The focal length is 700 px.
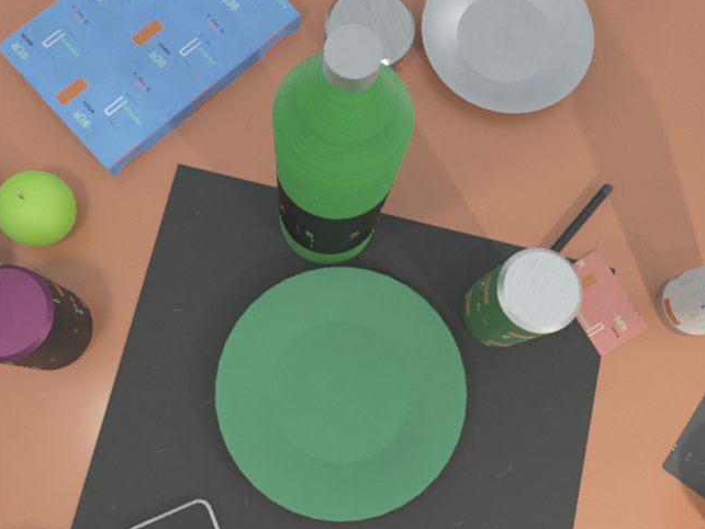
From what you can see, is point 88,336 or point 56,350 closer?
point 56,350

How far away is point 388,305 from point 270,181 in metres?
0.16

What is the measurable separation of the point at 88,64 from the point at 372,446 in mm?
436

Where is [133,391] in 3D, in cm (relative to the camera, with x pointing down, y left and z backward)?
(11.2, 19.4, -61.5)

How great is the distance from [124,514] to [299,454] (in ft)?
0.52

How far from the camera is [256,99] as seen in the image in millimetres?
682

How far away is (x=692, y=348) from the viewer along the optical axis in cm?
66.4

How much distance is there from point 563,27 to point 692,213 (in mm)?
221

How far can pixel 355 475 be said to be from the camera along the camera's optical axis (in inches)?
23.90

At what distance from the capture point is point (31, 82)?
0.65 meters

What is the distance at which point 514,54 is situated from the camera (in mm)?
708

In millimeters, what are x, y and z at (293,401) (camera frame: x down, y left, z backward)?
(121, 52, -620)

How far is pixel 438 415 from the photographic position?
0.62m

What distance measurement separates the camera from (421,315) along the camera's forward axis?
633mm

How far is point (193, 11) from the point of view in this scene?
2.204ft
